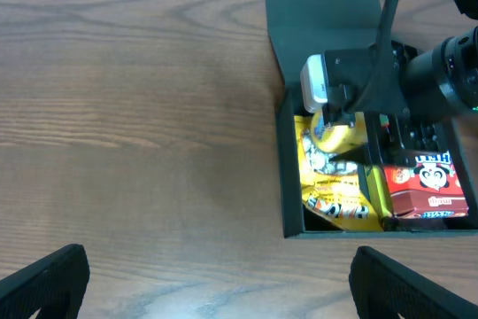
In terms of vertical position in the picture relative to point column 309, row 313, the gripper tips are further up.
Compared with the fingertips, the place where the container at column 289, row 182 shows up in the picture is higher.
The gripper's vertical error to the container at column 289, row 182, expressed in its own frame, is 108mm down.
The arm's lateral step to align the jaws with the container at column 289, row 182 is 89mm right.
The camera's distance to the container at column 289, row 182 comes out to 355mm.
